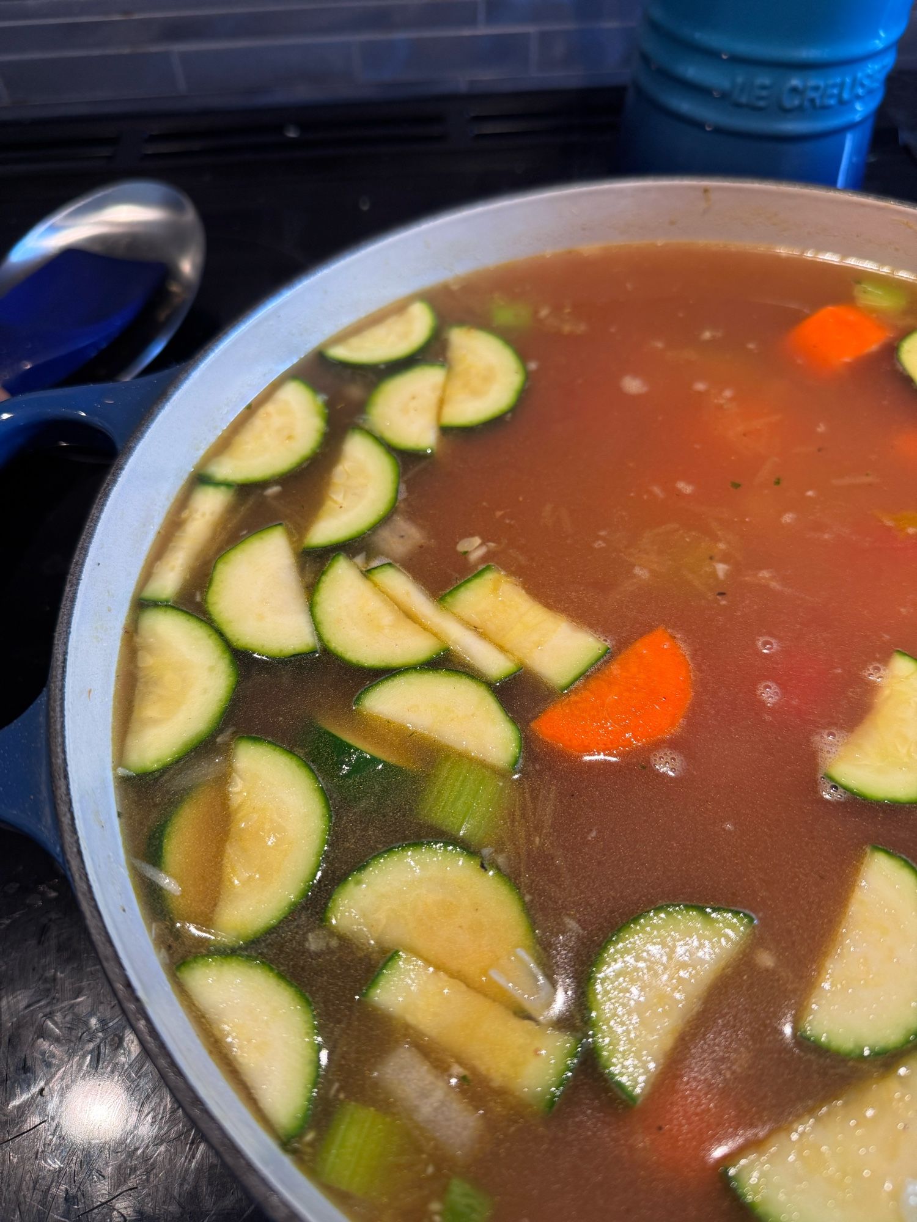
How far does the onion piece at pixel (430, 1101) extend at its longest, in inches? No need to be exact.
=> 1 in
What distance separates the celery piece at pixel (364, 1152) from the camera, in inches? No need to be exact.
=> 10 in
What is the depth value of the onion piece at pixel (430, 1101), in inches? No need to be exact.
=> 10 in
